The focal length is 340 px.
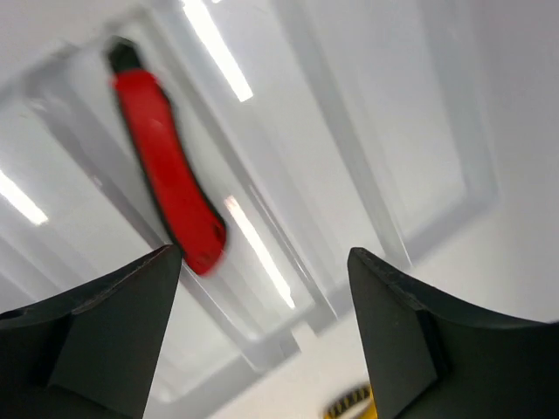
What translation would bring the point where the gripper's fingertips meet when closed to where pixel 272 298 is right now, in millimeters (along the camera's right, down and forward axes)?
(3, 56, 148)

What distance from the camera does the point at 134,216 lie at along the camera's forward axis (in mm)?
237

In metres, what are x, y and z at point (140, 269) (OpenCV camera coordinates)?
(-0.045, 0.018, 0.112)

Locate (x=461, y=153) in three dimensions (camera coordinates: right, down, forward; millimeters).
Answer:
(170, -57, 310)

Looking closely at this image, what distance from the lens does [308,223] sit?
0.929 ft

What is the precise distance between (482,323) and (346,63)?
0.742 ft

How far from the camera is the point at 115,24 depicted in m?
0.192

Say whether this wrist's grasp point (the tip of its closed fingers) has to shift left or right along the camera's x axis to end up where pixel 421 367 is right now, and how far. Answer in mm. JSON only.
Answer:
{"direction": "right", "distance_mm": 38}

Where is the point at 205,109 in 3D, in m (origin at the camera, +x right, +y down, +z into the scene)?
(-0.047, -0.071, 0.229)

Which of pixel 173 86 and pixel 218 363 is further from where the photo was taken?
pixel 218 363

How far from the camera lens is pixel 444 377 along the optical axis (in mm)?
66

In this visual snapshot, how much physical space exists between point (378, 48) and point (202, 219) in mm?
181

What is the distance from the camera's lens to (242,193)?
0.842 feet

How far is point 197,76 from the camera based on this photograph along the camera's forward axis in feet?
0.720

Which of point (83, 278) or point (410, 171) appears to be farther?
point (410, 171)

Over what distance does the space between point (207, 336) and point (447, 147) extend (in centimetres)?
26.8

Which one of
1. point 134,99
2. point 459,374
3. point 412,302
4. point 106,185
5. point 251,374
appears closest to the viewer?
point 459,374

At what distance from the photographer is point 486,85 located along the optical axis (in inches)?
11.74

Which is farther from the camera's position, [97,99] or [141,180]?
[141,180]

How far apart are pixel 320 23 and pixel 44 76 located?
17.6 centimetres

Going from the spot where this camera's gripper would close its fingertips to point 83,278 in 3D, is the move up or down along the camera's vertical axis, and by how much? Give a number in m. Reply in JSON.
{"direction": "down", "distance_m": 0.028}

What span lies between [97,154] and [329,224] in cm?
18.2

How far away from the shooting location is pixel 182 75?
8.49 inches

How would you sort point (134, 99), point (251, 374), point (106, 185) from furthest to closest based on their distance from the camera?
point (251, 374) > point (106, 185) > point (134, 99)

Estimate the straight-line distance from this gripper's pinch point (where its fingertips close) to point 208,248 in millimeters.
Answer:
100

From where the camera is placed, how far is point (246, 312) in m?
0.293

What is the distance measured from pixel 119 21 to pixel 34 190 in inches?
4.57
